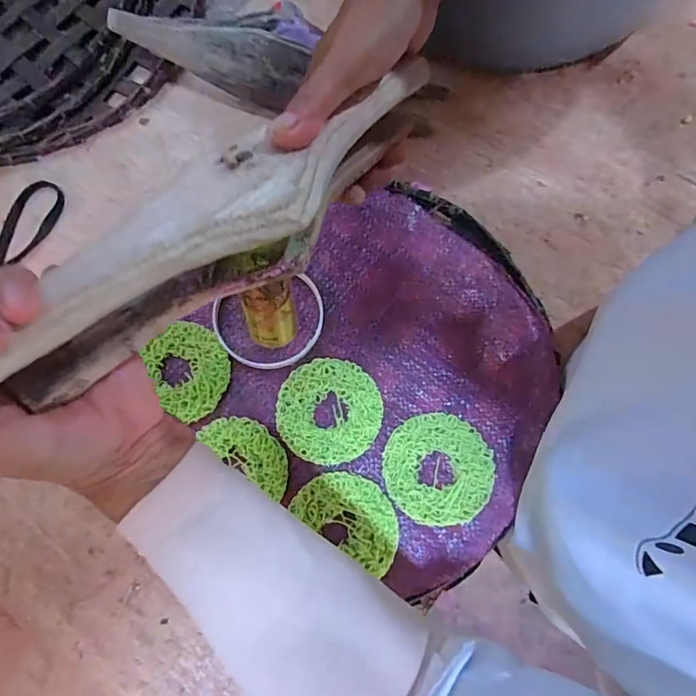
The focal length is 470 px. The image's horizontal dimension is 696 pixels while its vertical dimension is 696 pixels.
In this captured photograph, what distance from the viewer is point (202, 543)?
0.222 metres

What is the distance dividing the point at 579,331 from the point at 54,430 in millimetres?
377

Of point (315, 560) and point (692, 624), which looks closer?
point (692, 624)

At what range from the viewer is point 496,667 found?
8.80 inches

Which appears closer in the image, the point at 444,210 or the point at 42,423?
the point at 42,423

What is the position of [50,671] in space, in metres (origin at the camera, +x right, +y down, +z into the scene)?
(-0.215, 0.234, 0.330)

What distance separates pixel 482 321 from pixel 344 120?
0.679 feet

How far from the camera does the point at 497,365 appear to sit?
0.384 metres

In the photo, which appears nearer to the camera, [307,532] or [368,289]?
[307,532]

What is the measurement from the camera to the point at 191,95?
0.444 meters

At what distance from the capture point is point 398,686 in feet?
0.750

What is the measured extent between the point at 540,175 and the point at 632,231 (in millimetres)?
92

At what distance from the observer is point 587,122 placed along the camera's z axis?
46.1 centimetres

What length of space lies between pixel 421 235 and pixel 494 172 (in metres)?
0.098

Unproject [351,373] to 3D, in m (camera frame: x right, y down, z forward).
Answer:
(0.002, 0.020, 0.374)

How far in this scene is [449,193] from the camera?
43.4cm

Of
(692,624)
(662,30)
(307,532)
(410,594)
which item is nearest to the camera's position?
(692,624)

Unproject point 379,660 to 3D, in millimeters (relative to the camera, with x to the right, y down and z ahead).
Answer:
(15, 151, 230)

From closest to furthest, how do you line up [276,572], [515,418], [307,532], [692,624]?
[692,624], [276,572], [307,532], [515,418]

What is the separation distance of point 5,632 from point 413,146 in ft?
1.704

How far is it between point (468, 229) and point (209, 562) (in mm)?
324

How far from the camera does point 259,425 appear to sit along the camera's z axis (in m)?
0.364

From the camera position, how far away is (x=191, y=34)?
0.363 metres
